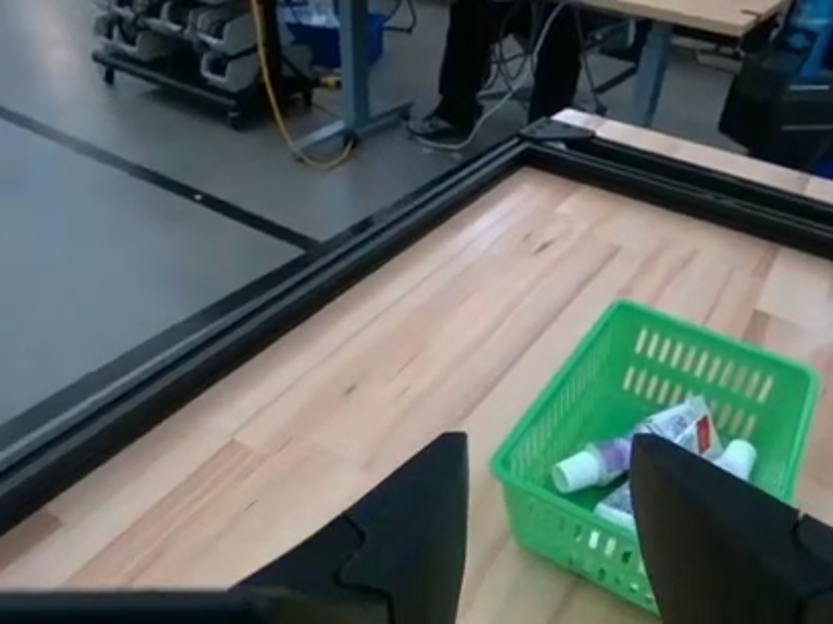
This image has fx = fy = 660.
What's the sideways correction so the jaws line up with the green basket at (732,399)? Tell me briefly.

Just about 11.9 centimeters right.

Robot, how far forward along the gripper's axis is the green basket at (732,399) from your fingertips? Tell me briefly.

Something like 23.0 centimeters.

